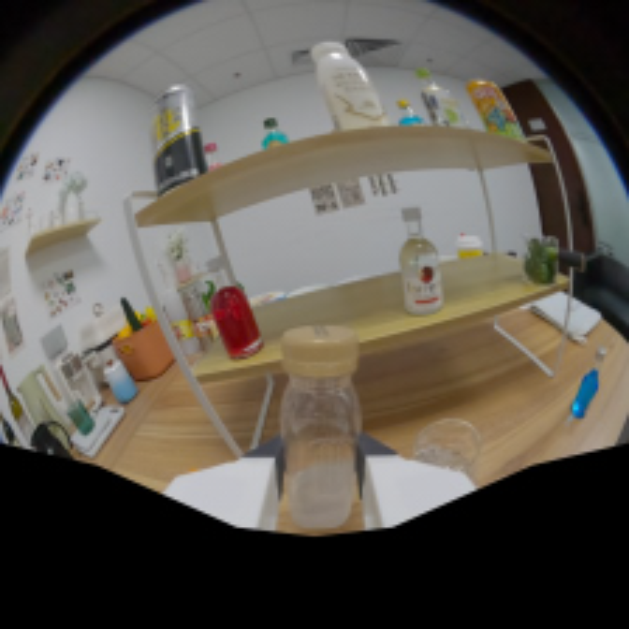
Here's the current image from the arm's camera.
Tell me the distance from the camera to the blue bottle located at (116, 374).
47.4 centimeters

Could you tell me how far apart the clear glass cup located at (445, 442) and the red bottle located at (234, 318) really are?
23.8 centimeters

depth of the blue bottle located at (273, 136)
24.6 centimeters

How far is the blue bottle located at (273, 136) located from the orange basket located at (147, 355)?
63.4 centimeters

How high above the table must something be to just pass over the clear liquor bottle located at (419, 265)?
25.0 centimeters

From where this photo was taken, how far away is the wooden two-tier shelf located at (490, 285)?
23.3 centimeters

